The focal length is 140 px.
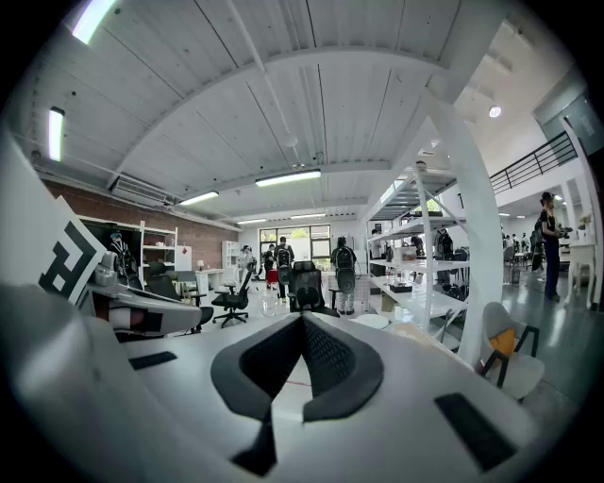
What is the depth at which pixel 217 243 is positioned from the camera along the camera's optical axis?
5.35m

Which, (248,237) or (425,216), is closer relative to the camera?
(425,216)

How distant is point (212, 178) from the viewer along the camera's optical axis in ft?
8.86

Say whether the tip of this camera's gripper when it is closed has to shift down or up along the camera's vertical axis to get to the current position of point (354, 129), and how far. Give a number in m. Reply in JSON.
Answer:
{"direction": "up", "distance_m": 1.650}

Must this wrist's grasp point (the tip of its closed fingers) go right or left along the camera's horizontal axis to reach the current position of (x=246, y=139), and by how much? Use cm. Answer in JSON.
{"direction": "left", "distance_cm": 83.7}

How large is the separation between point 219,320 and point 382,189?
4.46 meters

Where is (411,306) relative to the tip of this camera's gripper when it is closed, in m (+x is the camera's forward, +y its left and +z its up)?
(1.066, -1.095, -0.595)

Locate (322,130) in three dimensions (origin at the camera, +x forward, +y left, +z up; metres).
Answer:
(1.703, -0.265, 1.574)

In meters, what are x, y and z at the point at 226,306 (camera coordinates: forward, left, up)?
(2.044, 1.259, -1.042)

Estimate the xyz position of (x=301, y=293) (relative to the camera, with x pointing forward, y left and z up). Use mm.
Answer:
(1965, 28, -738)

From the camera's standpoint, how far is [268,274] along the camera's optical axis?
3829 mm

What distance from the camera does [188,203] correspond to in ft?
9.31

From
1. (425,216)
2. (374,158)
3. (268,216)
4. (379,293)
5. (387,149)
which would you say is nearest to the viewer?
(425,216)

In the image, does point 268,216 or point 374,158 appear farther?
point 268,216

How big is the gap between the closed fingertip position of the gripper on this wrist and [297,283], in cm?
199.4

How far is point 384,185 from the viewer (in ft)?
9.40

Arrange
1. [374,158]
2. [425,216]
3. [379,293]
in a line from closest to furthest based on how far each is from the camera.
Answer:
[425,216] < [374,158] < [379,293]

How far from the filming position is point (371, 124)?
59.49 inches

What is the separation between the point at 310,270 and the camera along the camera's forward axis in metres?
2.13

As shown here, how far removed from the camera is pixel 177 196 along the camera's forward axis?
3080 millimetres

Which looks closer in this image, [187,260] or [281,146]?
[281,146]

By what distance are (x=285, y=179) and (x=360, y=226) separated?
3699 millimetres

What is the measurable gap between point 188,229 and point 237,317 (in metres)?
3.82

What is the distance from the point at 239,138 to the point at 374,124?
1.93 m

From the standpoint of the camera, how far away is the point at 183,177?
2442mm

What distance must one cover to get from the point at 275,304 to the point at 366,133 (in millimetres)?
3800

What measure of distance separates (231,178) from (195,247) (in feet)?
10.36
